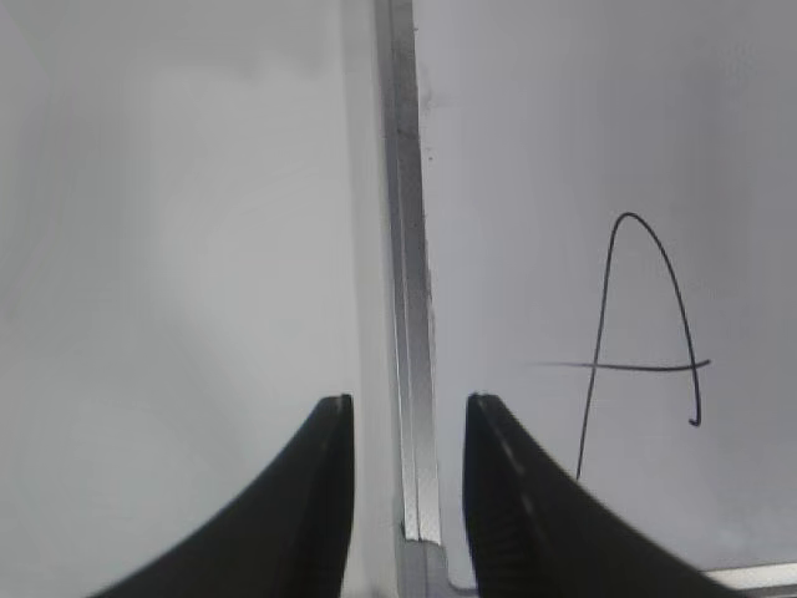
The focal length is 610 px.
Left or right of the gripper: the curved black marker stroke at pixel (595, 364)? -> Right
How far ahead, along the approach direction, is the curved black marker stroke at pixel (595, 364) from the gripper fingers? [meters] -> 0.16 meters
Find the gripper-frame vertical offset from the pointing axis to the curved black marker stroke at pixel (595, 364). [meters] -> Down 0.07 meters
